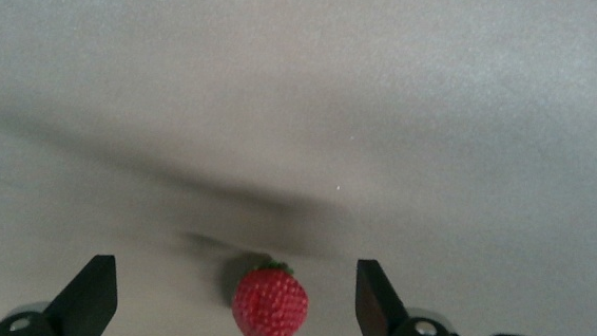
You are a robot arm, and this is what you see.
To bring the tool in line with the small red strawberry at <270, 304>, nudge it right.
